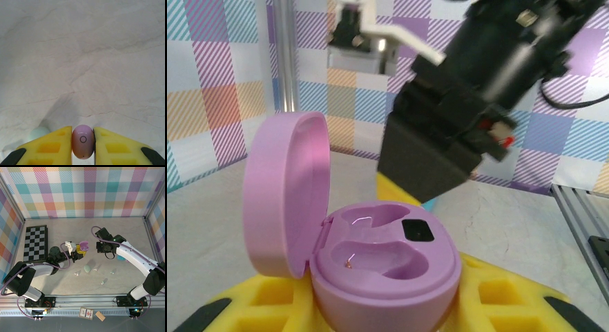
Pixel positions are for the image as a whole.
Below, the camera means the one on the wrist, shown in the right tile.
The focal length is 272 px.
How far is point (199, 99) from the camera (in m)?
0.549
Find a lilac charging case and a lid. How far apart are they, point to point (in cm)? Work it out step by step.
Lilac charging case: at (388, 266), depth ≈ 6.8 cm
Lid: at (280, 194), depth ≈ 4.9 cm
Offset across the image ≈ 2.8 cm
Depth offset = 6.8 − 4.9 = 1.9 cm
Total distance = √(offset across the image² + depth offset²) = √(2.8² + 1.9²) = 3.4 cm
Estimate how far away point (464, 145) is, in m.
0.153
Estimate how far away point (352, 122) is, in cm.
77.6
